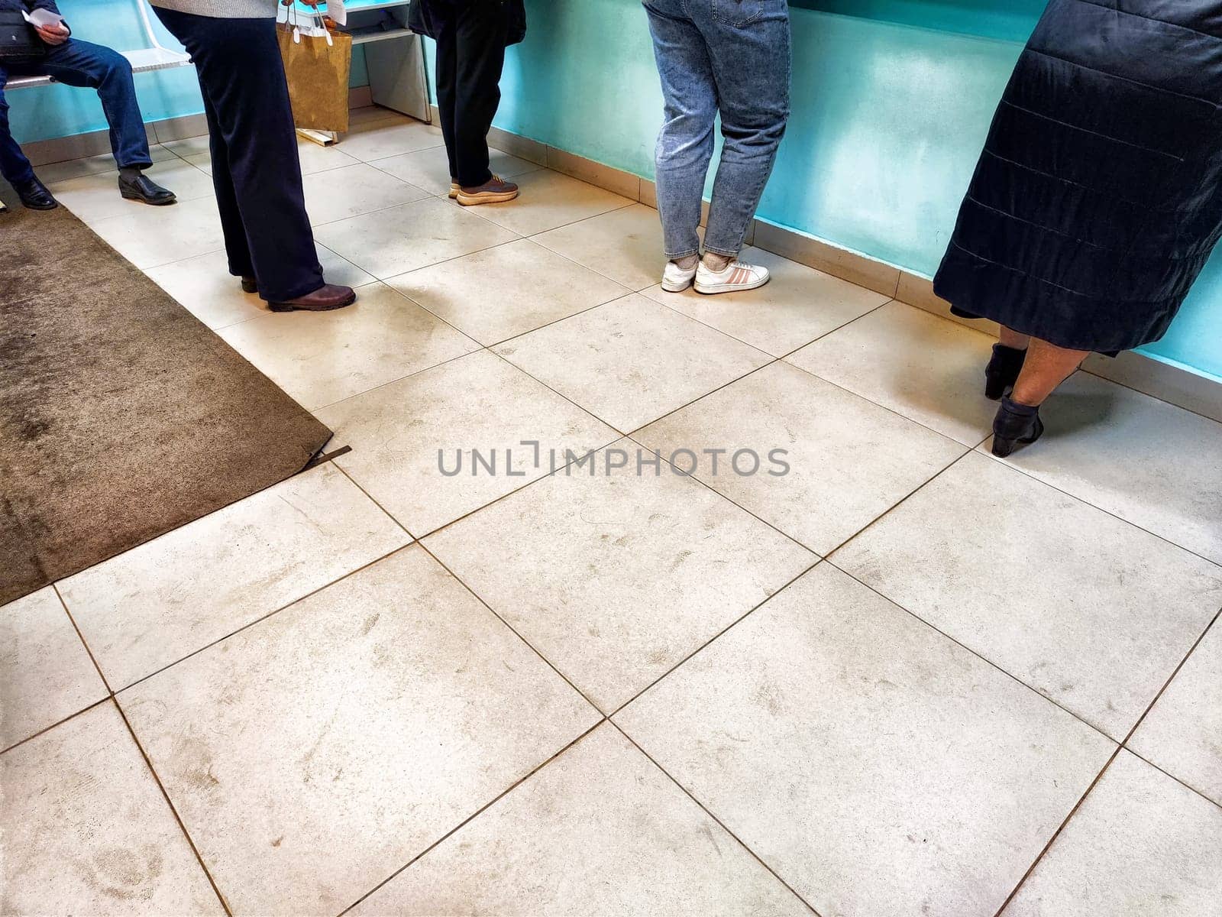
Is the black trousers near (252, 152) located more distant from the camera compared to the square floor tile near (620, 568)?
Yes.
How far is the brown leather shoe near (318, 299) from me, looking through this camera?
3.45 m.
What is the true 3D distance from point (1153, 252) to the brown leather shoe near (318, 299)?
2.38 m.
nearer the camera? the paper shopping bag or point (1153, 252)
Point (1153, 252).
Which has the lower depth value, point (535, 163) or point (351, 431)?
Point (351, 431).
